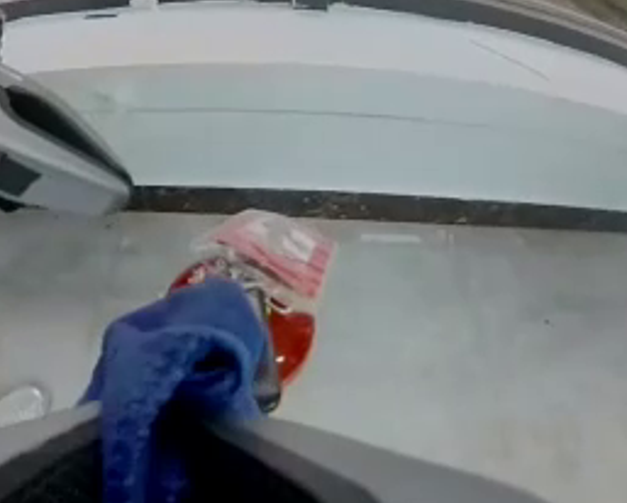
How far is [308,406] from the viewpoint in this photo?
0.661m

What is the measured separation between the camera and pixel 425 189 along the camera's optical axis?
2.853 ft

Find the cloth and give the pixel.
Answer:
(169,404)

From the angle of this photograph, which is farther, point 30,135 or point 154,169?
point 154,169

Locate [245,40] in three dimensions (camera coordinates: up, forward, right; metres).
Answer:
(0.383, 0.606, -0.102)

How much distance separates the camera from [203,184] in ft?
2.526

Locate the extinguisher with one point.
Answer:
(276, 294)

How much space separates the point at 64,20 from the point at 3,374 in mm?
801

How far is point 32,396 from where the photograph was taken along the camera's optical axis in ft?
1.618

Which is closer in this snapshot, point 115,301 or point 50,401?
point 50,401

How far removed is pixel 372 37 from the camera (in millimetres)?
683

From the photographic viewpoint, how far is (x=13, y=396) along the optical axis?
47.8 cm

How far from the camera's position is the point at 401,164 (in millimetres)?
802

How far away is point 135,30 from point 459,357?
929 millimetres

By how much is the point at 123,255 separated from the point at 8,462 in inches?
30.44

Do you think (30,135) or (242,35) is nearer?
(30,135)

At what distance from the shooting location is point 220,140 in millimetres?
681

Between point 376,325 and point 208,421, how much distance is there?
2.358ft

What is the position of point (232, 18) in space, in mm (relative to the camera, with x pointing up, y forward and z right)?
(475, 660, -134)
